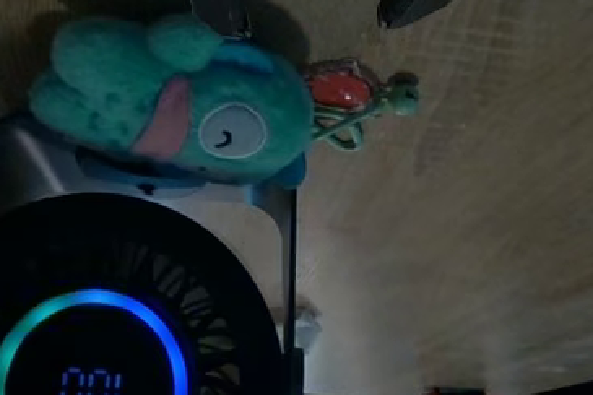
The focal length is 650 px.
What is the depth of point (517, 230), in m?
0.401
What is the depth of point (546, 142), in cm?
30.6
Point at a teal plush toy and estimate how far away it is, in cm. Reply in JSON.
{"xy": [174, 114], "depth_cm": 22.1}
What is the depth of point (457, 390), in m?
0.878
